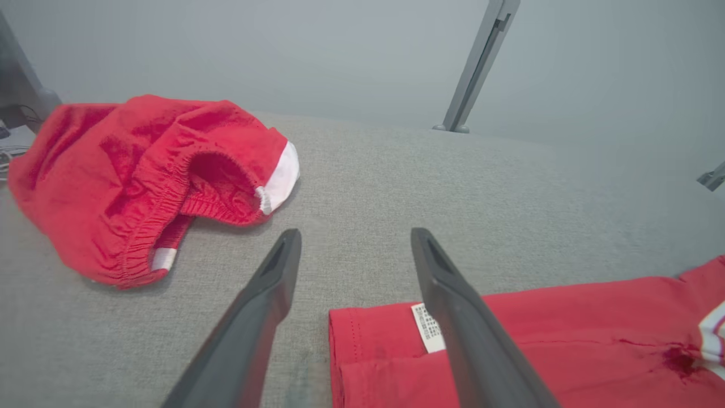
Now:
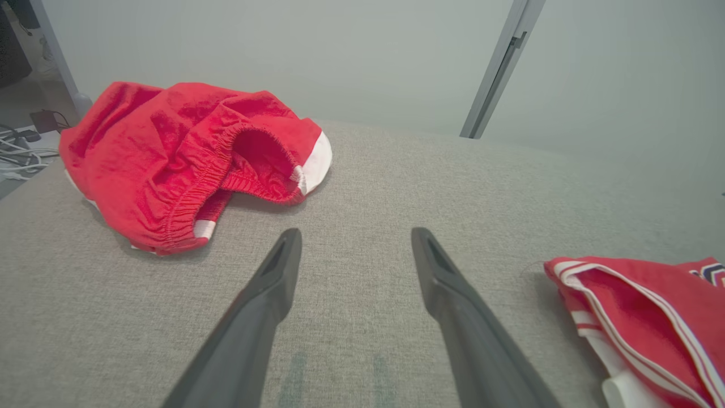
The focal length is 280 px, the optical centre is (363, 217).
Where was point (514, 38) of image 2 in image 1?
[498, 20]
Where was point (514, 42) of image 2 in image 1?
[497, 24]
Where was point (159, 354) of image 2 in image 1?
[123, 393]
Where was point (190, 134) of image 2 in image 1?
[145, 156]
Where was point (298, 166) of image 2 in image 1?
[259, 187]
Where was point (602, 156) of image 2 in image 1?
[586, 140]
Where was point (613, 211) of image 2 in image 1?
[585, 211]
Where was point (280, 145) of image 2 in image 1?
[239, 167]
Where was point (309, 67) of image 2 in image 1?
[284, 55]
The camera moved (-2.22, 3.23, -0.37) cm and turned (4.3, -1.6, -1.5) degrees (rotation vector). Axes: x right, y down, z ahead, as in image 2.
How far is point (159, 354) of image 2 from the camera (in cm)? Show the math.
In image 1: (123, 393)
Lens distortion: too large to triangulate
Depth by eye ≈ 15.1 cm
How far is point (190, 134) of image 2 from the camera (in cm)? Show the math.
In image 1: (145, 156)
Lens distortion: small
Corrected for the turn = (145, 156) rotated by (-4.3, 1.6, 1.5) degrees = (162, 173)
Disparity in y = 173 − 134 = 39 px
Pixels from centre = 173 − 217 = -44 px
Depth = (focal length × move down − pixels from centre × move ahead) / disparity = (280 × 3.23 − (-44) × (-0.37)) / 39 = (904.4 − 16.28) / 39 = 888.12 / 39 = 22.8 cm
